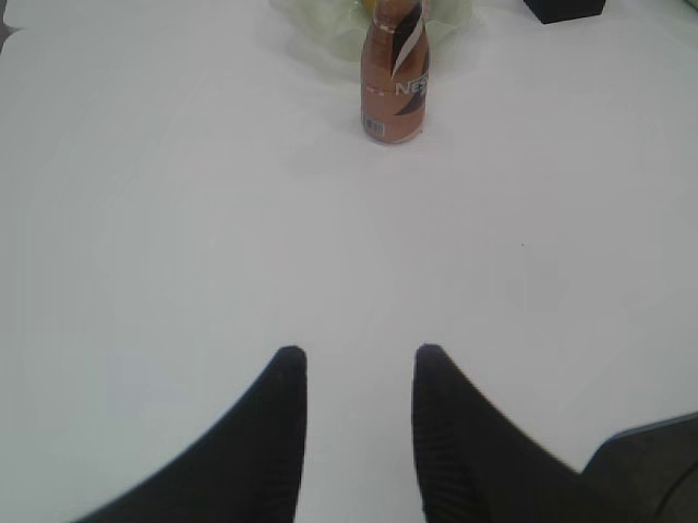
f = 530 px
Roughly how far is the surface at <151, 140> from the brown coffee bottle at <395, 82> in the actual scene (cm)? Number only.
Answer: 23.6
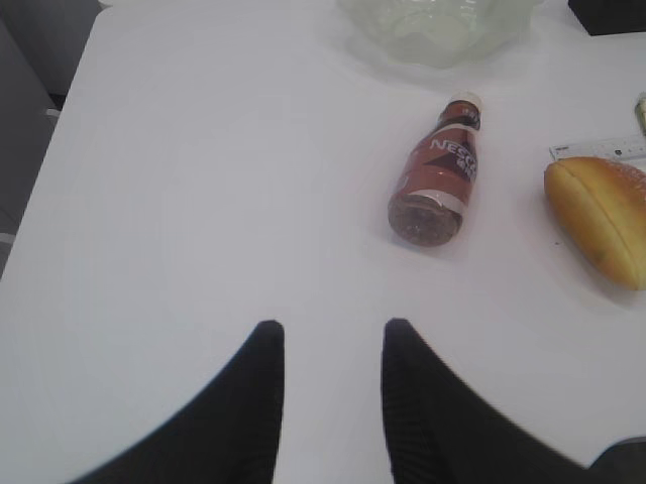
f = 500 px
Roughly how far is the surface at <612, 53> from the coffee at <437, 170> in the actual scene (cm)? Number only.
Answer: 32.5
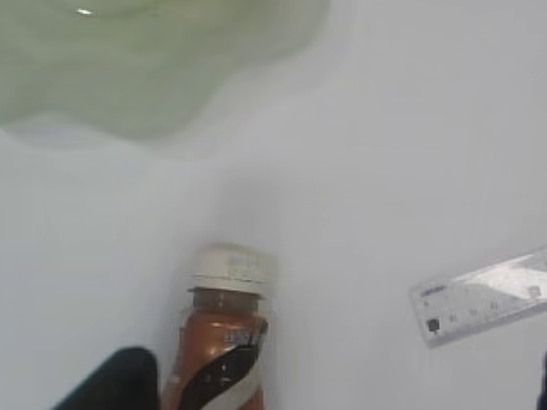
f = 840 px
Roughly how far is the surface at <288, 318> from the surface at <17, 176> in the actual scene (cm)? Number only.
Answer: 13.7
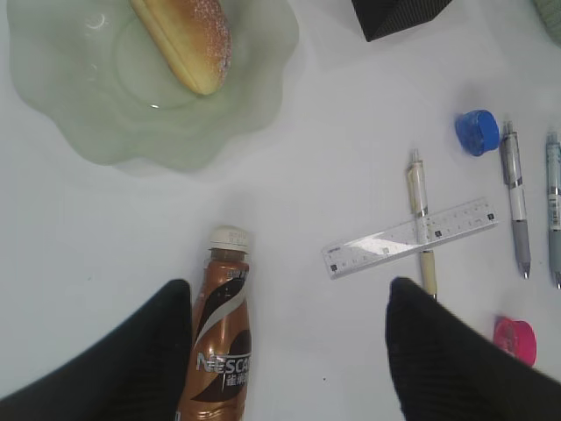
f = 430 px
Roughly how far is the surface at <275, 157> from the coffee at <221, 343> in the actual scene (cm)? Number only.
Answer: 16.7
